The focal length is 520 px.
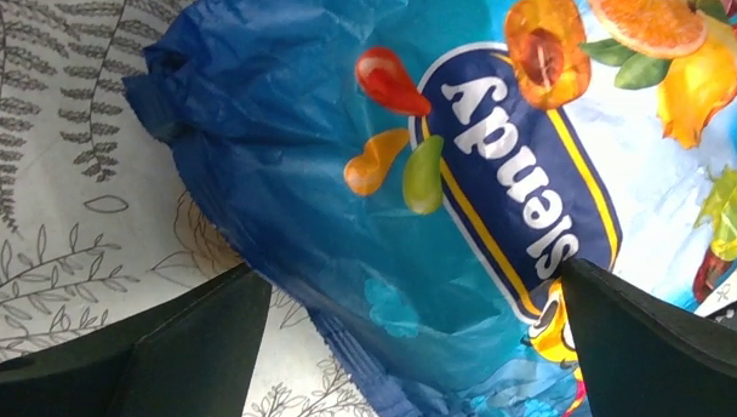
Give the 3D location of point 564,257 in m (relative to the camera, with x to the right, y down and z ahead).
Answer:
(0.052, 0.013, 0.133)

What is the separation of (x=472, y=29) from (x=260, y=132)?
2.07 inches

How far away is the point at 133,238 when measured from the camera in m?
0.14

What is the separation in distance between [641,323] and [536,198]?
1.68 inches

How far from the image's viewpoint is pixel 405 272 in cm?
12.8

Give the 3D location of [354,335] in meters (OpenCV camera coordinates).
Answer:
(-0.003, 0.035, 0.145)

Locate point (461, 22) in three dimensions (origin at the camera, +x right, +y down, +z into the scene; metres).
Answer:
(0.021, -0.042, 0.115)

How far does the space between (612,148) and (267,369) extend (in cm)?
12.0

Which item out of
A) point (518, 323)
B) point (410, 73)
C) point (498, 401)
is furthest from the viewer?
point (498, 401)

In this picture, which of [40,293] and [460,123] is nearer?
[460,123]

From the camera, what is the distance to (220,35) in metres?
0.11

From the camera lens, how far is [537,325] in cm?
14.3

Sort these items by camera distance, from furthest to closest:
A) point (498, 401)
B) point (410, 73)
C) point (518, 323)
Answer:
point (498, 401), point (518, 323), point (410, 73)

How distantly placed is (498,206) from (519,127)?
0.02 m

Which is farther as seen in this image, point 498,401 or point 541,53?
point 498,401

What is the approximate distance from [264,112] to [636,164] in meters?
0.10

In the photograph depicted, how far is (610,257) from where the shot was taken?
0.14 meters

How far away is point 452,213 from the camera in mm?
125

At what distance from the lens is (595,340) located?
11.6 centimetres

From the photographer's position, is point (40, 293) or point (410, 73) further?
point (40, 293)

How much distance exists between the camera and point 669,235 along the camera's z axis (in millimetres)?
145

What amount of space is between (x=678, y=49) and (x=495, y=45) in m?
0.05

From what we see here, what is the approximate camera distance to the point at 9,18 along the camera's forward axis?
0.12m
